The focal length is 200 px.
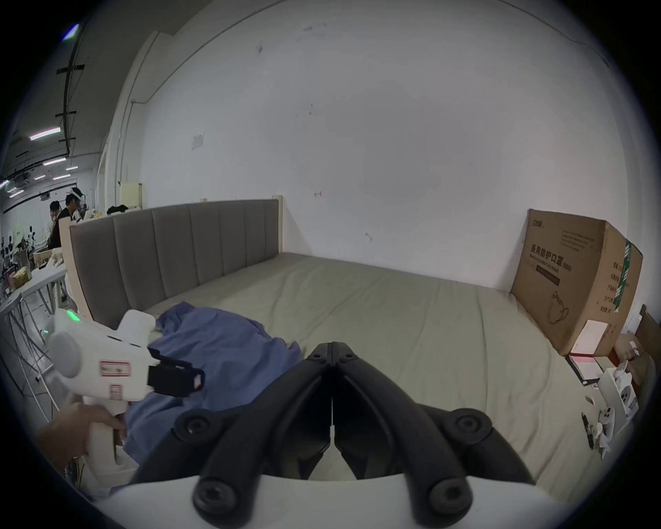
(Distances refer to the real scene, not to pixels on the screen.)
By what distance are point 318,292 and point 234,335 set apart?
1.211 ft

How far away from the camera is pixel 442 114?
28.32 inches

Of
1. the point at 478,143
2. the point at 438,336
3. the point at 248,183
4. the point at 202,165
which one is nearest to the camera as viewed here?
the point at 438,336

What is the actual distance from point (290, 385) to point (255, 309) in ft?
1.910

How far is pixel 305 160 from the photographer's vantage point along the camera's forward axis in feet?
3.578

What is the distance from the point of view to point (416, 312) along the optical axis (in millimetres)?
630

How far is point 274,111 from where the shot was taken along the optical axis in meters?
1.056

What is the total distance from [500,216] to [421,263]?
0.530 m

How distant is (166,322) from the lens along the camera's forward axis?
0.449m

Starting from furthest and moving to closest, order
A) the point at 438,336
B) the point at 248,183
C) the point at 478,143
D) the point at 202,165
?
1. the point at 202,165
2. the point at 248,183
3. the point at 478,143
4. the point at 438,336

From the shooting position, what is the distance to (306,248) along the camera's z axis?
126.0cm

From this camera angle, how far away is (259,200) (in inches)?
39.93

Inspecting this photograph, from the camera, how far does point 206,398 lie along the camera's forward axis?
266 mm

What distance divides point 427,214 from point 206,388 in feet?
3.661

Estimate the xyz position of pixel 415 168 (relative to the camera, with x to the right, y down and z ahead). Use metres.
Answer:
(0.442, -0.504, 0.881)

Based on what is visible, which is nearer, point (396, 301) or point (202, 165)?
point (396, 301)

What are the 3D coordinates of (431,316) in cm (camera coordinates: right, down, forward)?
(35.2, 17.9, 60.5)

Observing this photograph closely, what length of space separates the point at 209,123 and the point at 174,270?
159.8cm

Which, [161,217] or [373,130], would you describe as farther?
[373,130]

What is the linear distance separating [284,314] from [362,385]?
55.4 cm

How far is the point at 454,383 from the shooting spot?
0.331 metres

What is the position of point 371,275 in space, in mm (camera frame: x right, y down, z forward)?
(203, 53, 946)

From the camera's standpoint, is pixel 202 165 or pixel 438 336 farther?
pixel 202 165
